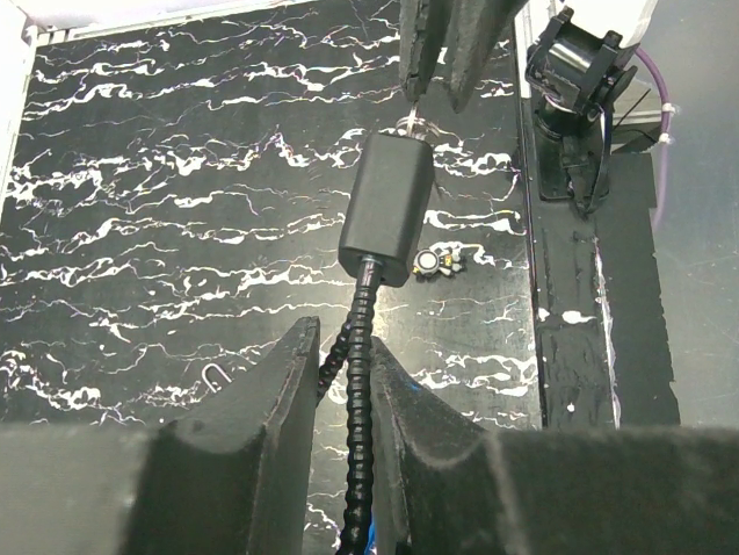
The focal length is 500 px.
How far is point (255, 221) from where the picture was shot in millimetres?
611

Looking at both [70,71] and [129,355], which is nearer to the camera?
[129,355]

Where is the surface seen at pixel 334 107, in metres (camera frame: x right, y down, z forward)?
(-0.045, -0.215, 0.637)

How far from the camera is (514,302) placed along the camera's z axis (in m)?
0.535

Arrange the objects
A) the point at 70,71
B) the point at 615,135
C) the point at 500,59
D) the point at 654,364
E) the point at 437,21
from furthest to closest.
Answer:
1. the point at 70,71
2. the point at 500,59
3. the point at 615,135
4. the point at 654,364
5. the point at 437,21

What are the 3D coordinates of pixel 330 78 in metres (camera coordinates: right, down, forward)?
(-0.052, -0.258, 0.650)

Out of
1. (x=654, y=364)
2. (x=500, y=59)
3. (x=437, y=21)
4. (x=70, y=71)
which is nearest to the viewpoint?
(x=437, y=21)

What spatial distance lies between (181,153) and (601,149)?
0.511 meters

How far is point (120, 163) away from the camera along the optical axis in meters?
0.670

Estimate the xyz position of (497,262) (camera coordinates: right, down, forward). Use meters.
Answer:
(0.137, -0.015, 0.549)

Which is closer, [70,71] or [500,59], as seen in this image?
[500,59]

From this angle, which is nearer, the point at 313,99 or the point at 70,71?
the point at 313,99

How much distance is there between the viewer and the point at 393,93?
62.8 centimetres

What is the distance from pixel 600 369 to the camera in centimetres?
50.4

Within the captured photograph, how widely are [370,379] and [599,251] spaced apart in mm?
488

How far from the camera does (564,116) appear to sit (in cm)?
53.0

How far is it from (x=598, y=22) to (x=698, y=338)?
30.8 cm

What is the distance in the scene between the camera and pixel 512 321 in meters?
0.530

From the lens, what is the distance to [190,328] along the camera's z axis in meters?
0.586

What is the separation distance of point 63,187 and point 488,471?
78.9 centimetres

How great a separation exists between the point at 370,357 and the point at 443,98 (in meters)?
0.556

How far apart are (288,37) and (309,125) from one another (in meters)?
0.146

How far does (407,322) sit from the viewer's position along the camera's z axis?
1.796 ft
